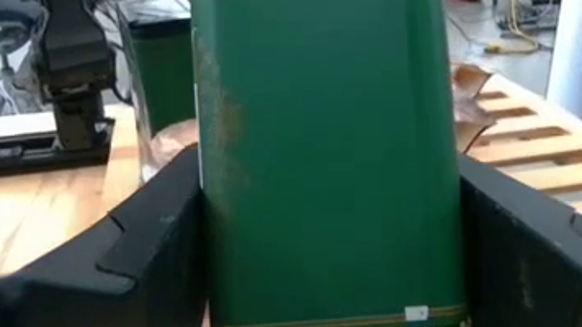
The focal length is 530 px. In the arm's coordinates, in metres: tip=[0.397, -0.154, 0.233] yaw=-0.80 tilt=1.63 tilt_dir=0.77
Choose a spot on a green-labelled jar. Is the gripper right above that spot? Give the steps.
Green-labelled jar: pixel (329, 170)
Where the gripper would land: (321, 179)
Error right in the image ≈ -0.001 m
Error up in the image ≈ -0.024 m
Image right, in the arm's axes = (cos(yaw), sin(yaw)) = (cos(-0.80), sin(-0.80)) = (0.697, -0.717)
Image up, in the arm's axes = (-sin(yaw), cos(yaw)) = (0.717, 0.697)
Move = error right × image right + error up × image up = -0.001 × (0.697, -0.717) + (-0.024) × (0.717, 0.697) = (-0.018, -0.016) m
Target = tip + move = (0.397, -0.154) + (-0.018, -0.016) = (0.379, -0.170) m
Distance to move = √((-0.018)² + (-0.016)²) = 0.024 m
Lined up (within 0.02 m)? 0.024 ≥ 0.02, so no
